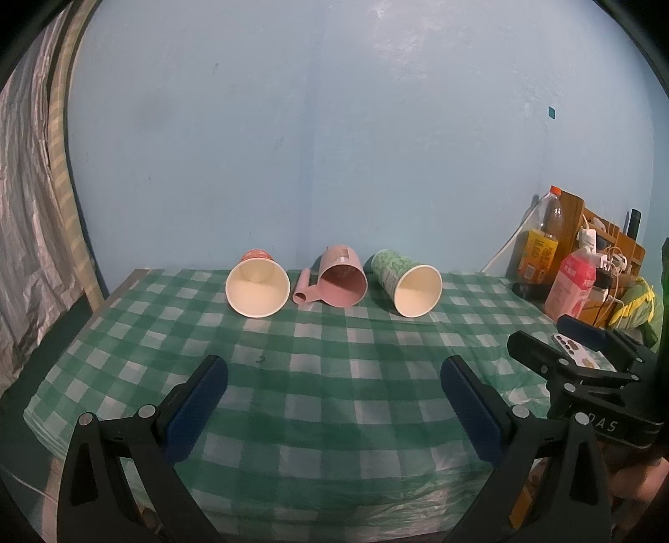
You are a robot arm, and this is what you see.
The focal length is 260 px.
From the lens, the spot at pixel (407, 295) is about seventeen inches away.
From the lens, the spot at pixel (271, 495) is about six inches away.
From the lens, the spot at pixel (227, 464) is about six inches away.
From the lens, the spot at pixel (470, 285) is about twenty inches away.
